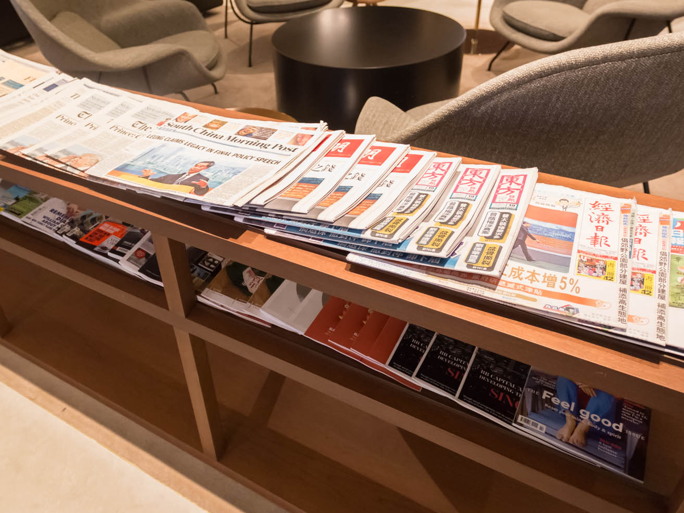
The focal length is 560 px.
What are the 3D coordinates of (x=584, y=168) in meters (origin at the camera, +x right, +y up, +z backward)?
(0.52, 0.20, -1.28)

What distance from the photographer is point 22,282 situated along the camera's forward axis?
1.60 m

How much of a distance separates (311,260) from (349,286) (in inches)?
2.6

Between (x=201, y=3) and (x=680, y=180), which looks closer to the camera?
(x=680, y=180)

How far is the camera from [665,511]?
73cm

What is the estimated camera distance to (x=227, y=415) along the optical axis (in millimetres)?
1262

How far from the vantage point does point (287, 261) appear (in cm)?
74

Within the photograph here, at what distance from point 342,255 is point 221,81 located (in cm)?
261

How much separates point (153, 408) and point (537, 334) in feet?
3.10

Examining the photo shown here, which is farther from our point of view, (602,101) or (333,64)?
(333,64)

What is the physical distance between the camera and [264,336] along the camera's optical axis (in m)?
0.94

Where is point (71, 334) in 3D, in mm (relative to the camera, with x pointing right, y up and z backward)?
(-736, -213, -1448)

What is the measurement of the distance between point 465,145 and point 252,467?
82 centimetres

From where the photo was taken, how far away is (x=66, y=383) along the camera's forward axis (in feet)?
4.61

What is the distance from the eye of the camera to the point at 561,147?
123 centimetres

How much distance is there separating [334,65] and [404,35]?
17.9 inches

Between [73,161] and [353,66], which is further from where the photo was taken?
[353,66]

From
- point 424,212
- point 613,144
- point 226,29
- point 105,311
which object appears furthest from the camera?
point 226,29

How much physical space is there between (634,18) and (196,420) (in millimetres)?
2231

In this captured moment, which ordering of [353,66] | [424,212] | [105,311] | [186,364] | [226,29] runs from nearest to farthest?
[424,212]
[186,364]
[105,311]
[353,66]
[226,29]

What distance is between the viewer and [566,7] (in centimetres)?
275

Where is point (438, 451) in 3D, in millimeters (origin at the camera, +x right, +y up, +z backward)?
(193, -402, -1210)

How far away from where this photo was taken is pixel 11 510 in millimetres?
1146
